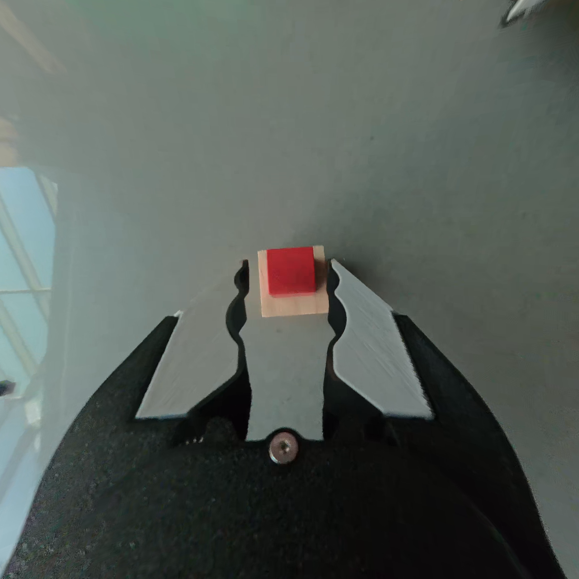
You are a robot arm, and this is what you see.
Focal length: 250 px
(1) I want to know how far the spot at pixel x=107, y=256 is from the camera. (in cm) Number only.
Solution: 24.4
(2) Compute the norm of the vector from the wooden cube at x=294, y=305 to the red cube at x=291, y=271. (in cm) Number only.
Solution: 3.6
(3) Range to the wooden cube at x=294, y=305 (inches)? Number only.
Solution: 7.3
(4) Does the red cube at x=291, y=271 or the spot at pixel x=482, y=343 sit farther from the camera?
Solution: spot at pixel x=482, y=343
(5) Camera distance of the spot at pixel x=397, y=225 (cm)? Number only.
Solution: 24.2
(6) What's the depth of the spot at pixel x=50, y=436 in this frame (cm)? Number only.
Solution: 22.8
